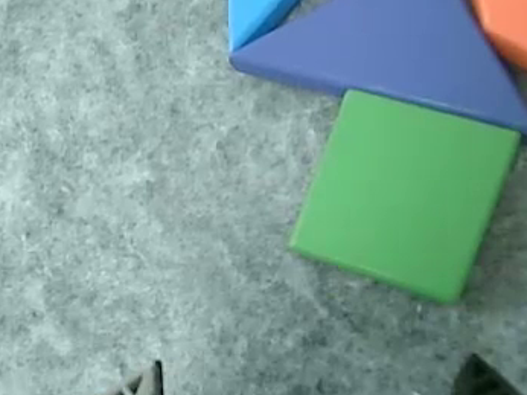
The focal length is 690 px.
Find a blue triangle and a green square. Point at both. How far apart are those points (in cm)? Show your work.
Blue triangle: pixel (399, 37), depth: about 12.6 cm
Green square: pixel (405, 186), depth: about 12.2 cm
Difference across the image: about 2.7 cm
Depth difference = 12.6 - 12.2 = 0.4 cm
Distance = sqrt(difference across the image^2 + depth difference^2) = sqrt(2.7^2 + 0.4^2) = 2.7 cm
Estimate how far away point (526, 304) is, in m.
0.13
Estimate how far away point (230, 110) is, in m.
0.15
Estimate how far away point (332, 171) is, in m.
0.13
